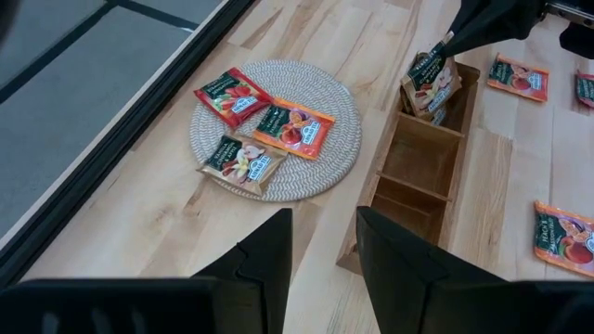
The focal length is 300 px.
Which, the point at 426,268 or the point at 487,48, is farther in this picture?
the point at 487,48

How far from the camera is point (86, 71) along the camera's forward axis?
1528 millimetres

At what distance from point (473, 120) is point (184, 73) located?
1.213 ft

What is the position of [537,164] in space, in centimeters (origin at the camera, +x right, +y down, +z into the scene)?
(27.6, -0.6, 34.4)

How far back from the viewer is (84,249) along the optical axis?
28.6 centimetres

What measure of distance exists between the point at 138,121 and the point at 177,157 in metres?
0.06

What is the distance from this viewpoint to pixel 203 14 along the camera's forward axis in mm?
1758

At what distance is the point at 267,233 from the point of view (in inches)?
3.25

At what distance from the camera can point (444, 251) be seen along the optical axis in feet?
0.23

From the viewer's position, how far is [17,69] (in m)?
1.52

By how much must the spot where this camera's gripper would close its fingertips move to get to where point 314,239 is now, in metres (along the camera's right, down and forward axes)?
(0.005, 0.050, 0.187)

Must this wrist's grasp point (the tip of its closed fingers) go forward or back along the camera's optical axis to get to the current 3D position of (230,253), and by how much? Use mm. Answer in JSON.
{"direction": "back", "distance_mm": 38}

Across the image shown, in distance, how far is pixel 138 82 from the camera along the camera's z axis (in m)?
1.50

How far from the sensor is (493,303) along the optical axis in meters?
0.04

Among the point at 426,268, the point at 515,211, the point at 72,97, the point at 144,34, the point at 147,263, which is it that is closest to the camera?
the point at 426,268

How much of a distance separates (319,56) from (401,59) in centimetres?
11.4

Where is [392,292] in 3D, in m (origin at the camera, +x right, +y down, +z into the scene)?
(0.023, 0.031, 0.075)

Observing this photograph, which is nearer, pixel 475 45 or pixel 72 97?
pixel 475 45

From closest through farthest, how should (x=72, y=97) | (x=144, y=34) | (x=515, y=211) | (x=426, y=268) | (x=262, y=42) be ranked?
(x=426, y=268) → (x=515, y=211) → (x=262, y=42) → (x=72, y=97) → (x=144, y=34)

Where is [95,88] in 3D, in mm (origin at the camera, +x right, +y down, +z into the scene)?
(-1013, -406, 1477)

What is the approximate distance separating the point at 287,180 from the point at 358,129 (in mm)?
106

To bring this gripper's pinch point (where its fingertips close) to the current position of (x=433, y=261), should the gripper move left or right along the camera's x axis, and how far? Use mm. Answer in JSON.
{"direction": "right", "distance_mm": 20}

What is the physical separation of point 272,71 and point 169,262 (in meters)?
0.26

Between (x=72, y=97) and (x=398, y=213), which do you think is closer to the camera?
(x=398, y=213)

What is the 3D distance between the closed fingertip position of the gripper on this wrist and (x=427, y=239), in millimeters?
219

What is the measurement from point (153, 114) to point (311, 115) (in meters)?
0.19

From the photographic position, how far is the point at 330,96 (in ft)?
1.22
